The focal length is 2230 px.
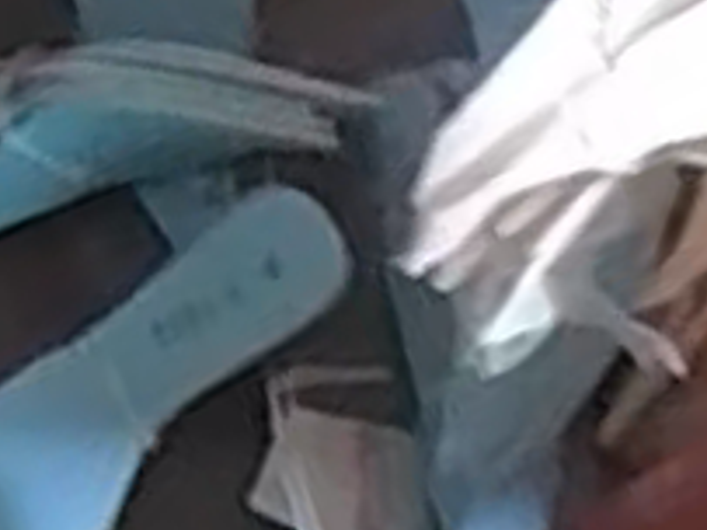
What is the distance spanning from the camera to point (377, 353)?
88.5cm

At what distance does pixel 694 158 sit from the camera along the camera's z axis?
1.461ft

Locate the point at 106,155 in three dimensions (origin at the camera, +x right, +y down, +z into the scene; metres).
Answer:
(-0.095, -0.042, 0.853)

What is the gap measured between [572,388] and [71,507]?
0.651 feet

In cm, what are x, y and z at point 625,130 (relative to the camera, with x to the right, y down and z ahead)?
(5.4, -2.7, 45.5)

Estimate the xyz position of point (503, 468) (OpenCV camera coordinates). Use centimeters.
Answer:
(5.2, 7.2, 79.3)

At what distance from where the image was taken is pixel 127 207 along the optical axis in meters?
0.90

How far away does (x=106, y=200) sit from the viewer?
0.90 metres

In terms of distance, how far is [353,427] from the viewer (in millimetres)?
850

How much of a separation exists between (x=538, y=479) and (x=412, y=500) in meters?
0.07

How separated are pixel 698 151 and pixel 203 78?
1.340ft

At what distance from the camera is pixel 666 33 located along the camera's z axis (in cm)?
45.3

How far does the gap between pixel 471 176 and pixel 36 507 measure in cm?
39.6

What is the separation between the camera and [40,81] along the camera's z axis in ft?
2.74

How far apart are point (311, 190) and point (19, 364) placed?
0.13 m

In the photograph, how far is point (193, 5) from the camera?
91.6 cm

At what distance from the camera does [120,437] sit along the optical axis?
84.3 centimetres
